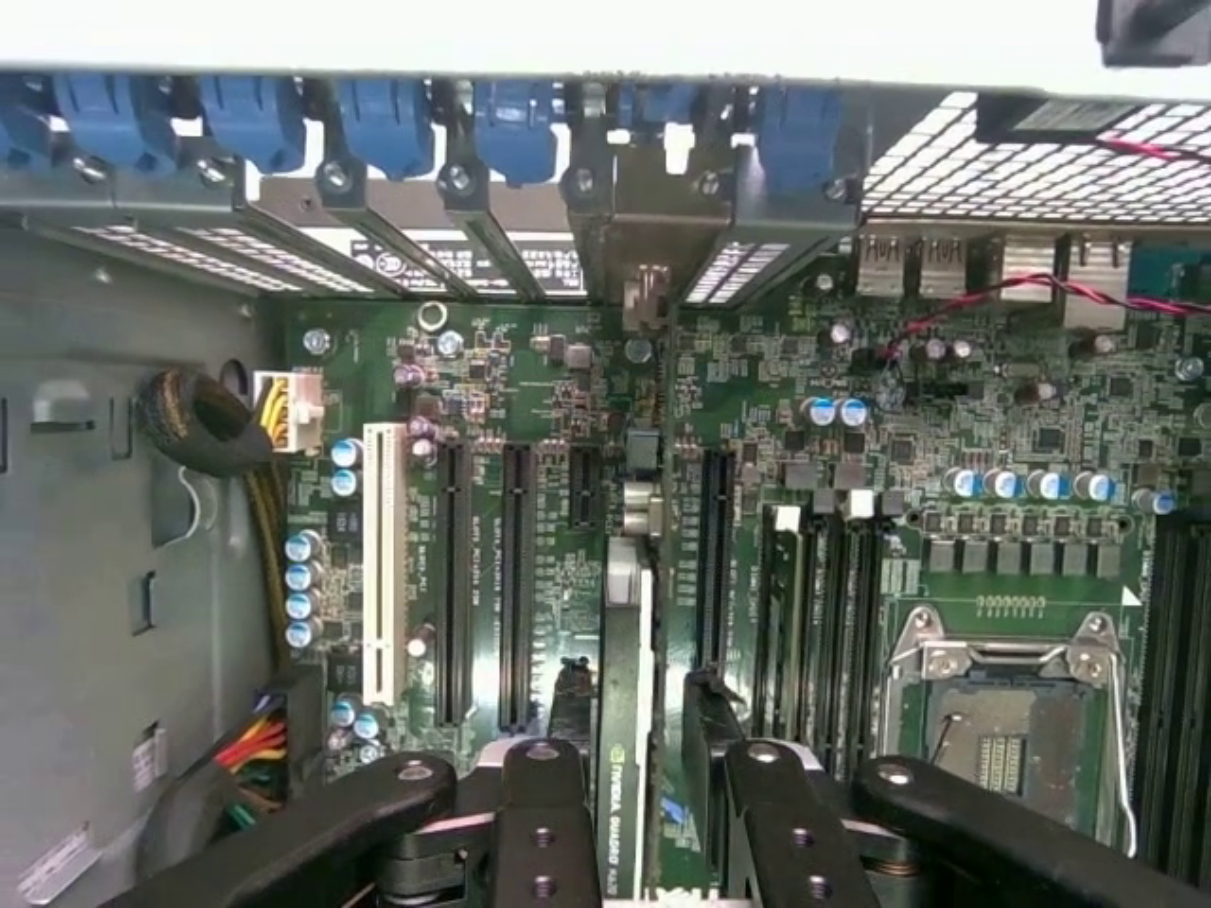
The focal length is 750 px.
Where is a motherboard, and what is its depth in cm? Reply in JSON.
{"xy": [561, 509], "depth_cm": 23.5}
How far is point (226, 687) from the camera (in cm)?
21.5
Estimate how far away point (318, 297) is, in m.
0.23
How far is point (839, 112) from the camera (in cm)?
10.4
